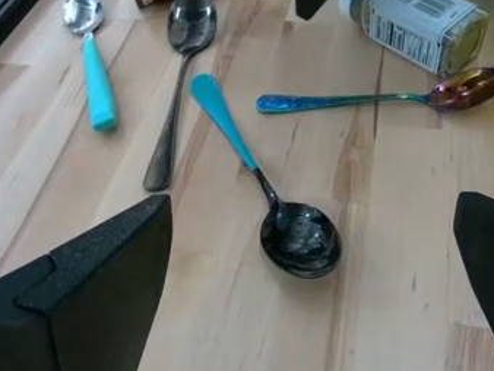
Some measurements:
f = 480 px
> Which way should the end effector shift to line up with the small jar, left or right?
right
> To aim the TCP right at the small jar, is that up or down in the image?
up
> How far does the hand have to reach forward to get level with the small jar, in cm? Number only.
24.8
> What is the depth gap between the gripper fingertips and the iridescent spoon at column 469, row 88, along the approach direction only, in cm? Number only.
21.1
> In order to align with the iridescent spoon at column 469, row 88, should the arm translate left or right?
right
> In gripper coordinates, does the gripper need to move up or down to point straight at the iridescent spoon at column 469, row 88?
down
